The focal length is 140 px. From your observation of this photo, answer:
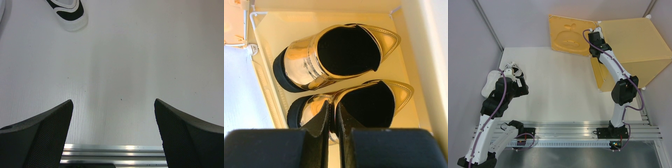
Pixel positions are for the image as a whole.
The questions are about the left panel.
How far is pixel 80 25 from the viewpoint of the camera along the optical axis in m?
0.373

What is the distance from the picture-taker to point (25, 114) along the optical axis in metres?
0.354

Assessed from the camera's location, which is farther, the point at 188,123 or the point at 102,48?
the point at 102,48

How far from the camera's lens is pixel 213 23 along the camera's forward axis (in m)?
0.469

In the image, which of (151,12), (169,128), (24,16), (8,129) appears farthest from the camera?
(151,12)

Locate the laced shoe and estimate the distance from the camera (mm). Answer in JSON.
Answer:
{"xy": [68, 12], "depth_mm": 323}

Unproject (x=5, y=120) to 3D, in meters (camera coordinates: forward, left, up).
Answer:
(0.346, 0.278, -0.093)

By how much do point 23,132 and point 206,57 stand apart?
0.536 m

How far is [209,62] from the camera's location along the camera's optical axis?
0.454 metres

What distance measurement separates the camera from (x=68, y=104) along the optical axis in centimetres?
13.3

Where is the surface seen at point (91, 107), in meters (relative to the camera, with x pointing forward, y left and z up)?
(0.382, 0.063, -0.065)

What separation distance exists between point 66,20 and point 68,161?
1.198ft

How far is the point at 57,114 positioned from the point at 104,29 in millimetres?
350

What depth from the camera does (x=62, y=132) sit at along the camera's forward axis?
118 mm

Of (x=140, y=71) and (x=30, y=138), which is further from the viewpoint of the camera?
(x=140, y=71)

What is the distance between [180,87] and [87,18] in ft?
1.162

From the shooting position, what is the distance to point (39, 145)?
0.276 ft

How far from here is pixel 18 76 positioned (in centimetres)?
35.8
